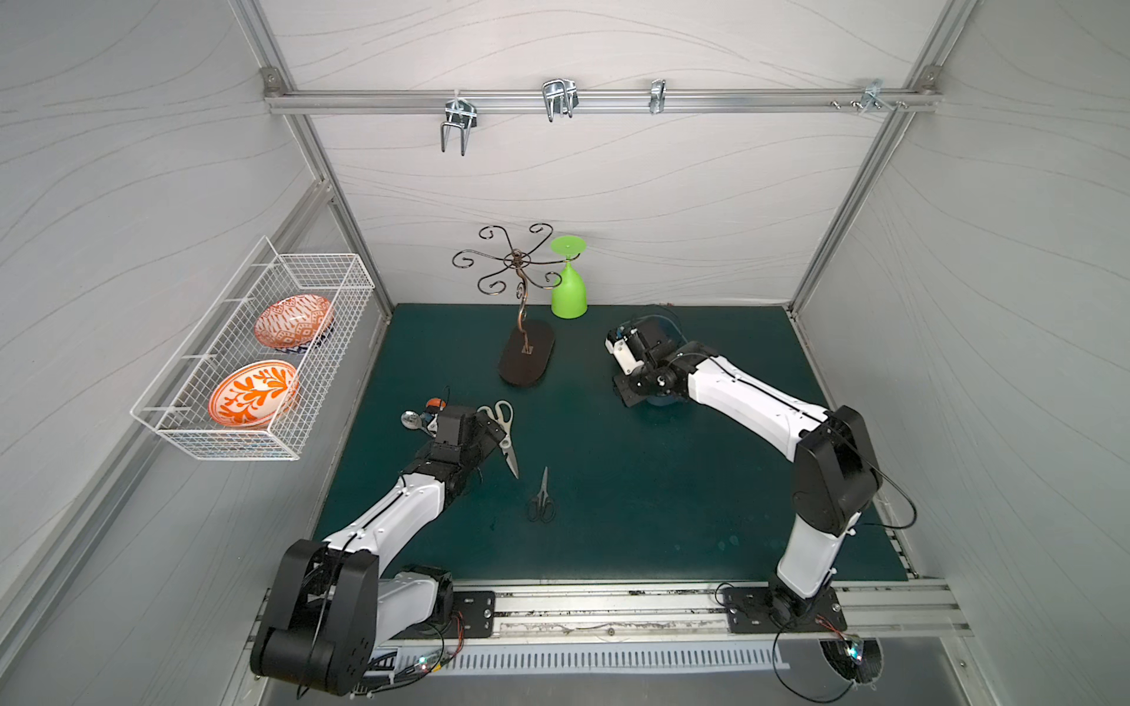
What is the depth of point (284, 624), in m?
0.412
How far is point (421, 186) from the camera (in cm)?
97.7
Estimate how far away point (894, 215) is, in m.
0.896
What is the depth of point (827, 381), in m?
1.132
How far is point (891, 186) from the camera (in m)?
0.913
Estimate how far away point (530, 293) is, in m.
0.983
